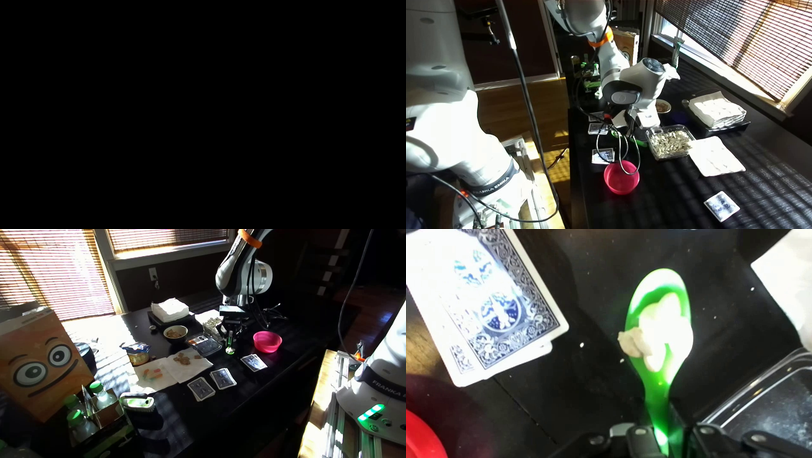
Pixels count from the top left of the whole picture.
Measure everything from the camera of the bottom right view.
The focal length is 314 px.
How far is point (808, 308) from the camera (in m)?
0.205
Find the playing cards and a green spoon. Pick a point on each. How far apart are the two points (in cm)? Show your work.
Playing cards: at (488, 311), depth ≈ 19.0 cm
Green spoon: at (657, 390), depth ≈ 15.4 cm
Difference across the image ≈ 10.7 cm
Depth difference = 19.0 − 15.4 = 3.6 cm
Distance = √(difference across the image² + depth difference²) = √(10.7² + 3.6²) = 11.3 cm
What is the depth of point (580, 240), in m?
0.188
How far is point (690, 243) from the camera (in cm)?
19.3
